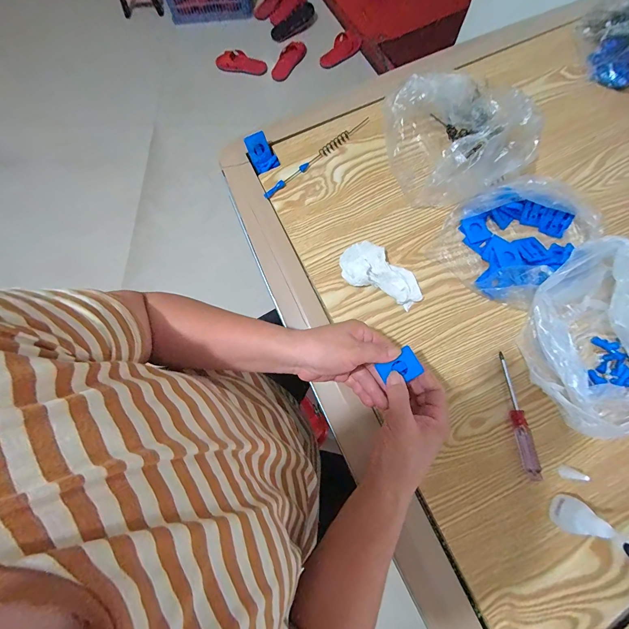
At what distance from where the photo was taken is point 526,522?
35.9cm

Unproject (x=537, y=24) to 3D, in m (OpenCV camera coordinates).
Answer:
(0.414, -0.540, 0.567)

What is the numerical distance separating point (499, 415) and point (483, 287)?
0.169m

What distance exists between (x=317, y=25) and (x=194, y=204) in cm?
131.6

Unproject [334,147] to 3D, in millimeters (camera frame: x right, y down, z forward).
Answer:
(33, -274, 501)

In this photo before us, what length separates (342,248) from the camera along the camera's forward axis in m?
0.455

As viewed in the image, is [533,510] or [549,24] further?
[549,24]

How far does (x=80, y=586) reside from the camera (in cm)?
14.5

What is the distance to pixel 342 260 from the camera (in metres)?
0.446

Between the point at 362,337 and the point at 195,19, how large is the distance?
2380 mm

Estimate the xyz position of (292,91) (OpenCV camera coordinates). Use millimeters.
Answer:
(-128, -1308, 1791)

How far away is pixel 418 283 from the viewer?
438mm

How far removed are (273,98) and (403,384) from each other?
6.731ft

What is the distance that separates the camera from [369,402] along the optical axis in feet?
1.106

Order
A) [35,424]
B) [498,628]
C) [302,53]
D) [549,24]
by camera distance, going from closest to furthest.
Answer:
[35,424]
[498,628]
[549,24]
[302,53]

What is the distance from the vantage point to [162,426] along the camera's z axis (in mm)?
221

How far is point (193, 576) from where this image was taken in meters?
0.191

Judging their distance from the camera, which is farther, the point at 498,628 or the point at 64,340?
the point at 498,628

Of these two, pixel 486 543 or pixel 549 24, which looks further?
pixel 549 24

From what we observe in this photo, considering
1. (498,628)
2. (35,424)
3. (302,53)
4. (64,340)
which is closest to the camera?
(35,424)

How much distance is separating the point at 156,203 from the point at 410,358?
4.804 ft

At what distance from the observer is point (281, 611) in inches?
9.60

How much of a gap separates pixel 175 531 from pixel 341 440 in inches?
10.07
